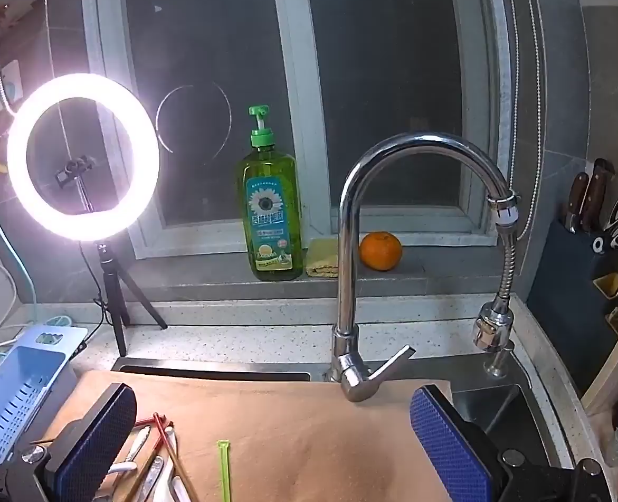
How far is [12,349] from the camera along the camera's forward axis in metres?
0.396

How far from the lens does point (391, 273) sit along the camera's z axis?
0.558 meters

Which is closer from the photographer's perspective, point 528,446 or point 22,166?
point 528,446

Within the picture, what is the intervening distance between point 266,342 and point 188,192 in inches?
13.41

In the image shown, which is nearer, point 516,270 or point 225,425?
point 225,425

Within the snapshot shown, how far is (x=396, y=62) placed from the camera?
51.9cm

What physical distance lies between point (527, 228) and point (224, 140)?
58.6 cm

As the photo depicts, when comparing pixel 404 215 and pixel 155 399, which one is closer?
pixel 155 399

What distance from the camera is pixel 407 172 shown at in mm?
637

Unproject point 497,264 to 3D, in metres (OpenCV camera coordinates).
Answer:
(0.377, 0.015, 0.573)

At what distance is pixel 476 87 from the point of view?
53.9 cm

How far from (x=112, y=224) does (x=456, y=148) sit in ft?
1.500

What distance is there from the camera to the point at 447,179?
2.104 ft

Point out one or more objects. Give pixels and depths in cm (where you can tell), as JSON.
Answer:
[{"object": "green soap bottle", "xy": [271, 210], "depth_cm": 48.8}, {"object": "chrome faucet", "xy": [350, 252], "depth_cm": 35.0}, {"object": "knife block", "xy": [587, 242]}, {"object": "green spoon", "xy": [226, 500], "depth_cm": 25.5}, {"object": "orange", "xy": [380, 251], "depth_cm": 54.1}]

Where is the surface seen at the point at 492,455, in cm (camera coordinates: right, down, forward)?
(5.1, 5.1, 6.3)

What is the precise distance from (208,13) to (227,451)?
27.46 inches

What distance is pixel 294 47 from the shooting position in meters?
0.490

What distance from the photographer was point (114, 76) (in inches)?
19.21
